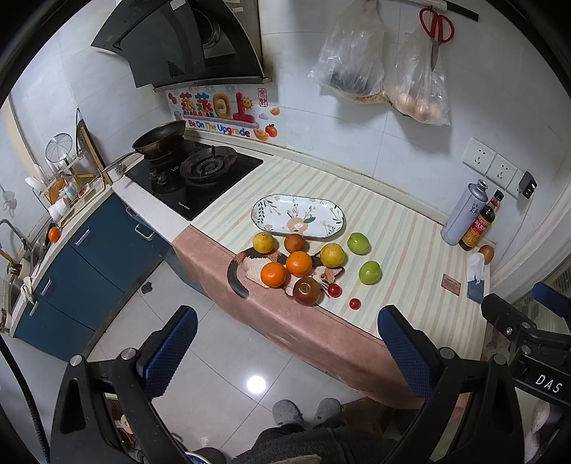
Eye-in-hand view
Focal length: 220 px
Operator: Camera-to-point at (214,93) range, in m?
Robot: 0.810
Operator: quick q: the tabletop at (410,250) under 0.4 metres from the cam? True or false?
Robot: False
Operator: Depth reading at the counter at (403,228), in m?
Robot: 0.643
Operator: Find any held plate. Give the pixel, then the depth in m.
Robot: No held plate in this image
Operator: Distance of the point at (306,423) from camera < 0.7 metres? True or false?
Robot: False
